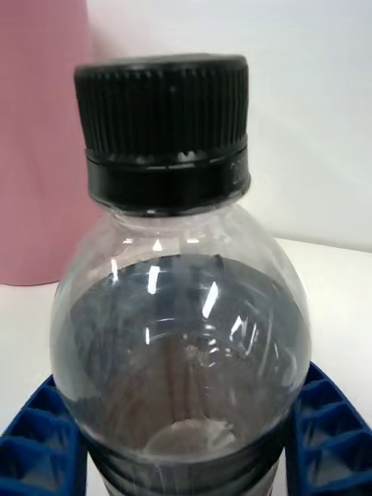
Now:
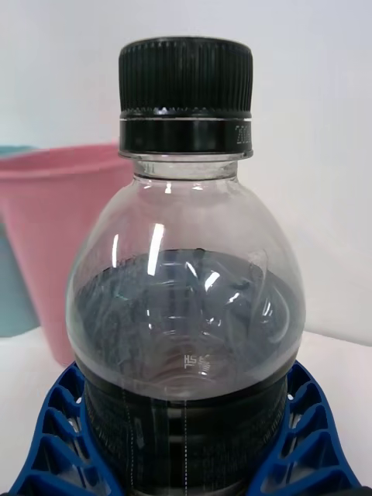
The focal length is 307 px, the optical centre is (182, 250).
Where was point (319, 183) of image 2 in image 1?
[290, 42]
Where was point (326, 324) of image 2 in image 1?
[288, 225]
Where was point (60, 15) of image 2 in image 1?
out of view
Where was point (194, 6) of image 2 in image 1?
out of view
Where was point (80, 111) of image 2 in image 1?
out of view
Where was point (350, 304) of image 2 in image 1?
[315, 199]
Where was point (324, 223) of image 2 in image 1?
[292, 98]
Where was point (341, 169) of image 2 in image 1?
[317, 20]
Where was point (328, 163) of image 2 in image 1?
[302, 13]
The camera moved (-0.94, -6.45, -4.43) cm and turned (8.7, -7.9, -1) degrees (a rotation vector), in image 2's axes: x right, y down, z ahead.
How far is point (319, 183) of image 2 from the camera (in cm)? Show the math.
Same point in image 1: (290, 42)
Lens distortion: small
Corrected for the turn = (290, 42) rotated by (-8.7, 7.9, 1) degrees = (332, 97)
Disparity in y = 97 - 183 = -86 px
Pixels from centre = 97 - 250 = -153 px
Depth = (focal length * move down - pixels from centre * move ahead) / disparity = (307 * (-6.45) - (-153) * (-4.43)) / (-86) = (-1980.15 - 677.79) / (-86) = -2657.94 / (-86) = 30.9 cm
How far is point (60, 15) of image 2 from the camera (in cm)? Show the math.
Same point in image 1: out of view, so can't triangulate
Depth by eye ≈ 33.5 cm
